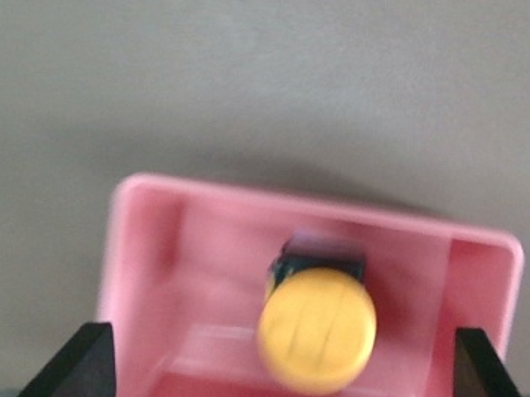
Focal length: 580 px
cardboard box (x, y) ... Not visible
pixel of the box ... (x=153, y=264)
